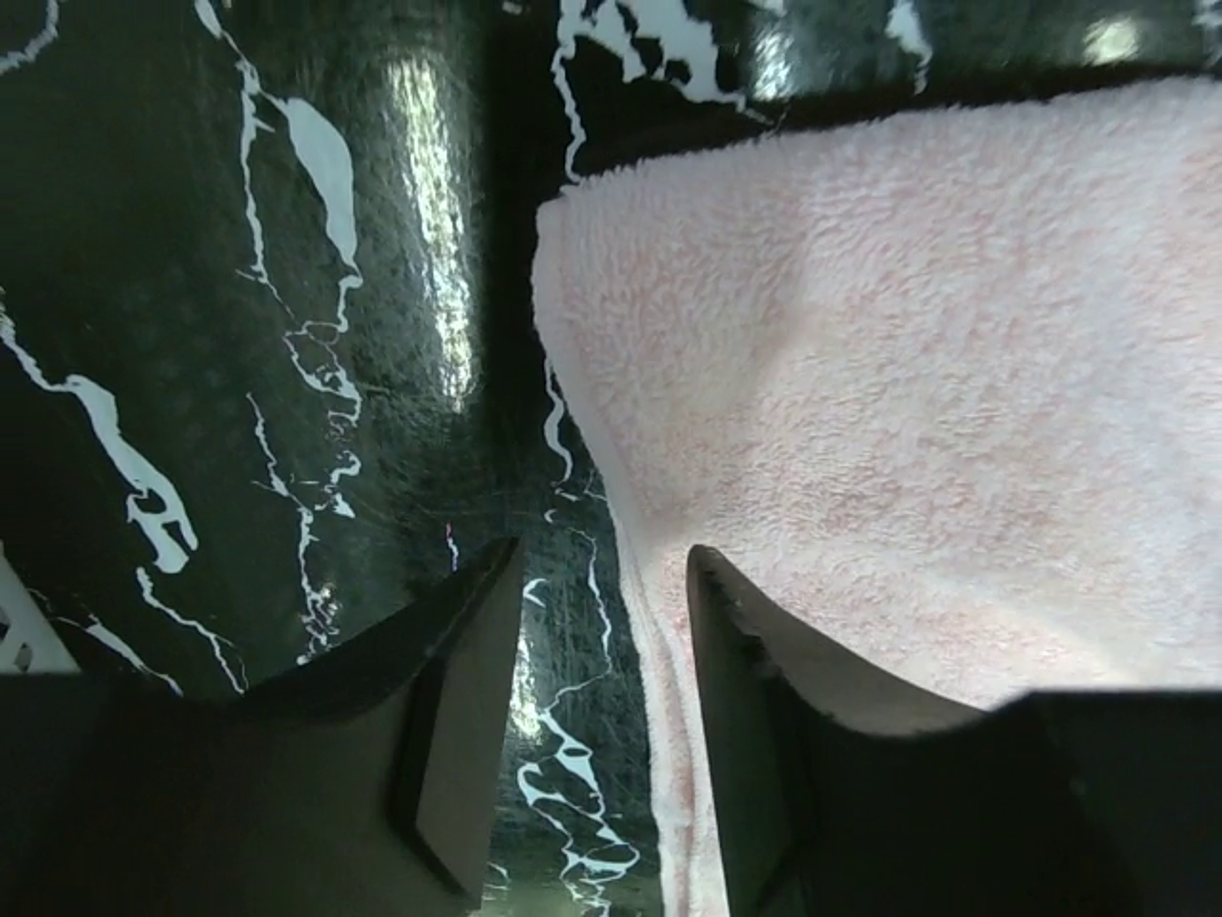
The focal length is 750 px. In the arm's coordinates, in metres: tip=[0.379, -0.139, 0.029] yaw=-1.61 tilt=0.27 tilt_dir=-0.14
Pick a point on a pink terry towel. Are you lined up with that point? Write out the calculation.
Pink terry towel: pixel (898, 362)
Going straight down, the gripper lands at: (603, 512)
Error right in the image ≈ 0.053 m
Error up in the image ≈ 0.040 m
Image right, in the arm's axes = (cos(yaw), sin(yaw)) = (cos(-1.61), sin(-1.61)) = (-0.039, -0.999)
Image up, in the arm's axes = (-sin(yaw), cos(yaw)) = (0.999, -0.039)
Move = error right × image right + error up × image up = 0.053 × (-0.039, -0.999) + 0.040 × (0.999, -0.039) = (0.038, -0.055) m
Target = tip + move = (0.379, -0.139) + (0.038, -0.055) = (0.417, -0.194) m
Distance to move = √(0.038² + (-0.055)²) = 0.067 m
Lined up (within 0.02 m)? 0.067 ≥ 0.02, so no
